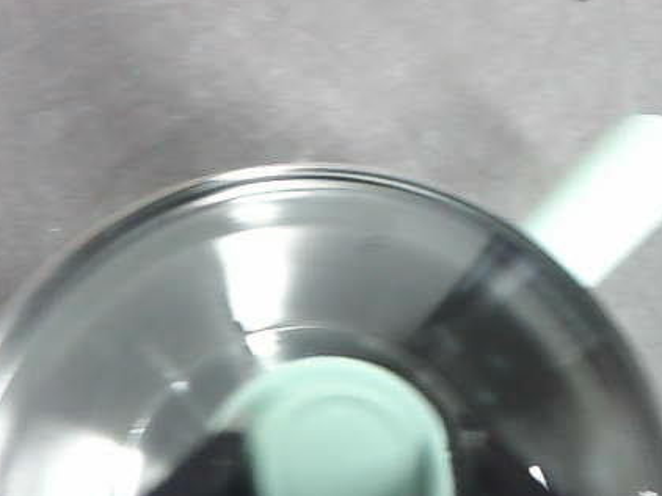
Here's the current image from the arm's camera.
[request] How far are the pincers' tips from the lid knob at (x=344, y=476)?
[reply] 1.4 cm.
